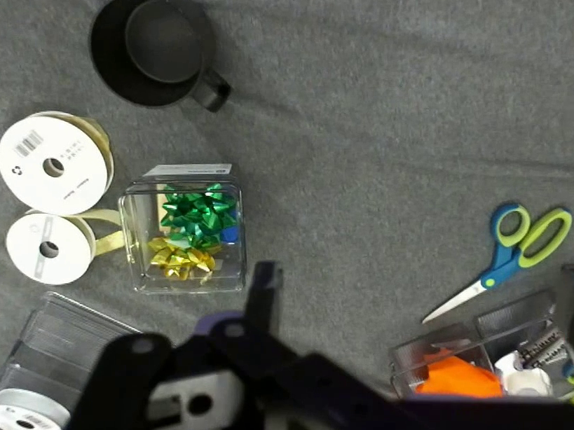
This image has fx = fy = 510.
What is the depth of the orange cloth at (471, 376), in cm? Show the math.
Actual size ≈ 8.1 cm
Opposite edges: (428, 374), (497, 378)
Size in pixels = sqrt((497 - 428)^2 + (378 - 374)^2) = 69 px
Depth = focal length * actual size / size in pixels = 510 * 8.1 / 69 = 59.9 cm
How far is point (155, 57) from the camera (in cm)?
45.3
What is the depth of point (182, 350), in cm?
11.4
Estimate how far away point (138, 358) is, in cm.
10.1
